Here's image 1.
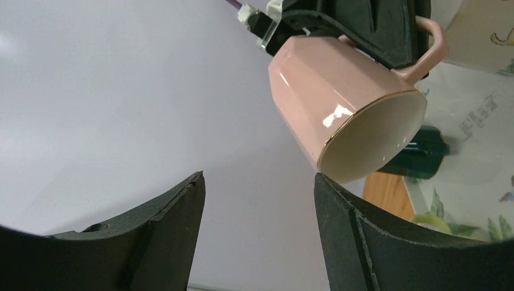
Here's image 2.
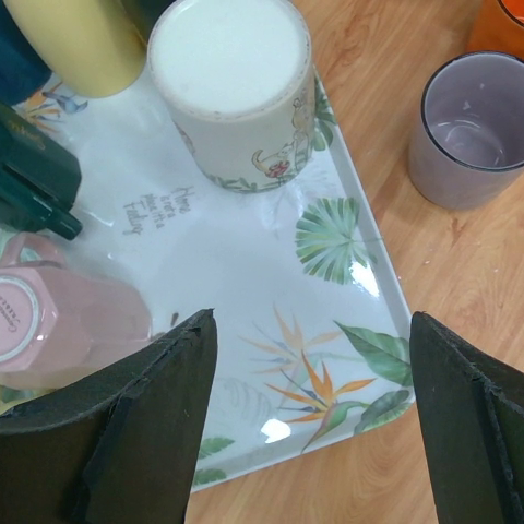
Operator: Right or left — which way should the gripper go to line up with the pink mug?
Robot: Left
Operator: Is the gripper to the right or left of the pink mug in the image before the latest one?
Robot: Left
